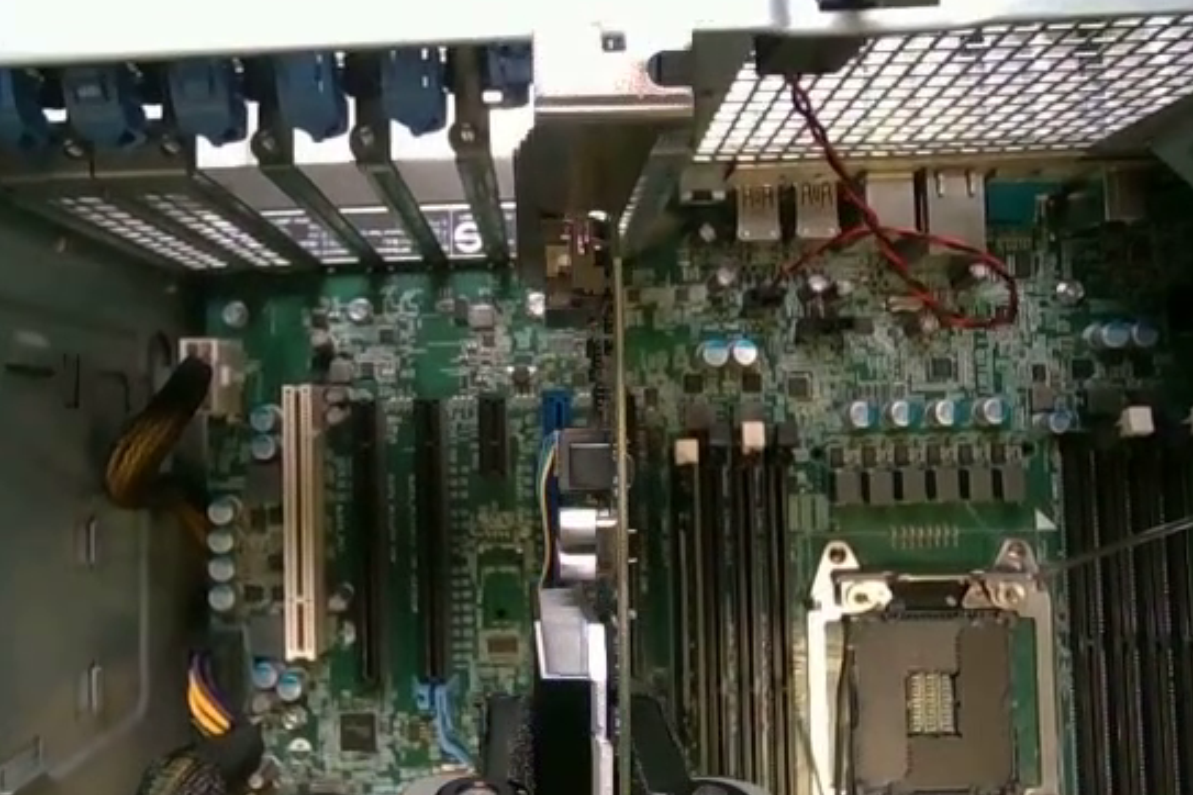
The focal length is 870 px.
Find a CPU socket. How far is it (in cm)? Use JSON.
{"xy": [930, 692], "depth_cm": 27.0}
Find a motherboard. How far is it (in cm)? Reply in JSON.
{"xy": [464, 521], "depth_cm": 28.1}
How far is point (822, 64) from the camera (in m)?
0.150
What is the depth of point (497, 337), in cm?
28.4
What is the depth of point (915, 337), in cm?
27.6
